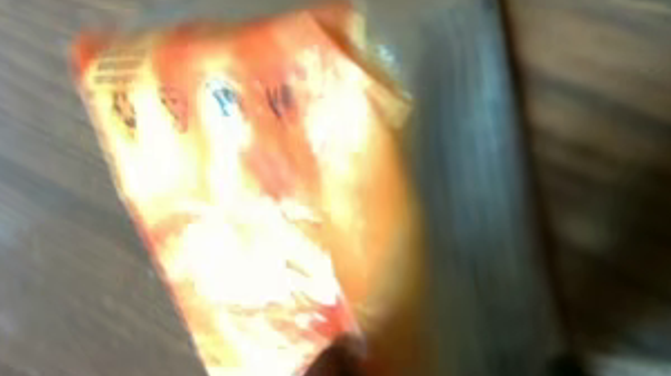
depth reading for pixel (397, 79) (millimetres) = 73
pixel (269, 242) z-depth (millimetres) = 91
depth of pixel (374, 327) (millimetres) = 85
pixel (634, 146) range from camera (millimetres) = 79
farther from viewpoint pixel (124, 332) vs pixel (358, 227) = pixel (124, 332)
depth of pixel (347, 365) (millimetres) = 89
